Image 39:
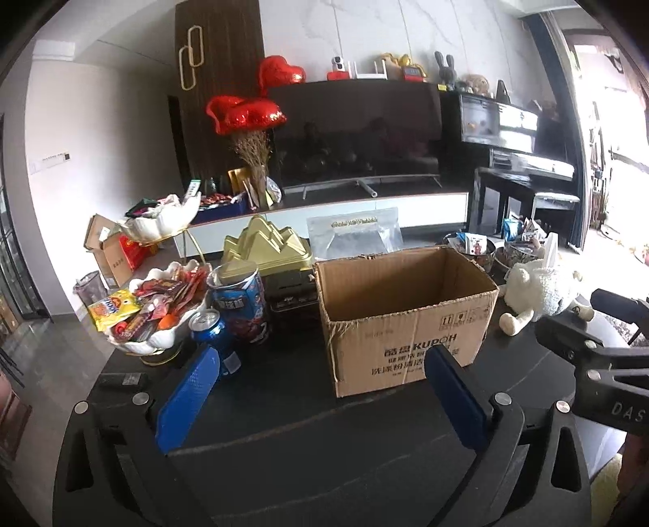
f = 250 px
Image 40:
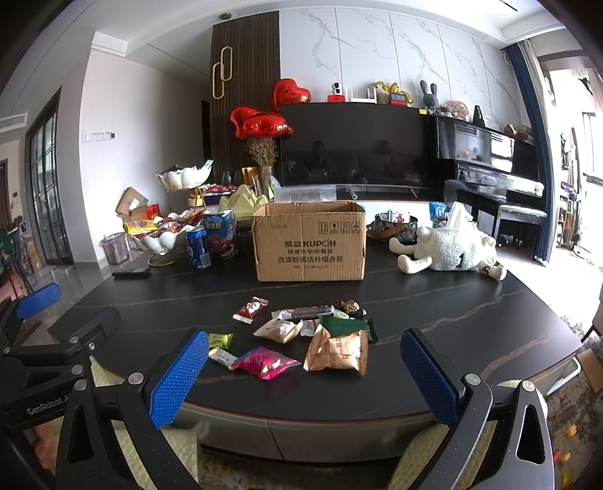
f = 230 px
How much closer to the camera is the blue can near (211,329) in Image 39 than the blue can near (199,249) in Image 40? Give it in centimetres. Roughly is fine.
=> 22 cm
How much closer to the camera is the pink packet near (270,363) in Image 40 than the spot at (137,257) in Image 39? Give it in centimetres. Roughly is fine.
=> 171 cm
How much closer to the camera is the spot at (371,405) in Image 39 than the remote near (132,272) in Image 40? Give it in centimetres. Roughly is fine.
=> 24 cm
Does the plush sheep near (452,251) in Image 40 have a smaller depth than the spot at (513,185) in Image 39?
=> Yes
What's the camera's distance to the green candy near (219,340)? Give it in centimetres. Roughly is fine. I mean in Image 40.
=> 33 cm
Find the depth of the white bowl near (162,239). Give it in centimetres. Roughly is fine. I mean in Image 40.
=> 55 cm
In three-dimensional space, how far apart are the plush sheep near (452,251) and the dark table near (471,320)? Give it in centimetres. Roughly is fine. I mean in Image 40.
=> 21 cm
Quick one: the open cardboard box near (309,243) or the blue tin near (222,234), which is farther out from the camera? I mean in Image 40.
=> The blue tin
